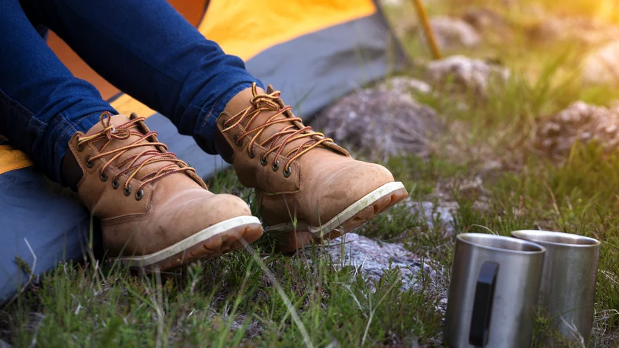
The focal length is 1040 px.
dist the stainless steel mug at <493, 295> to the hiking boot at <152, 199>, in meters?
0.329 m

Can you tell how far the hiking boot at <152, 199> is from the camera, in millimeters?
971 mm

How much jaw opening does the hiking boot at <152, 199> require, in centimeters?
11.2 cm

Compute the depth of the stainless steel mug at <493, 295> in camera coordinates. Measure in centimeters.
88.6 cm

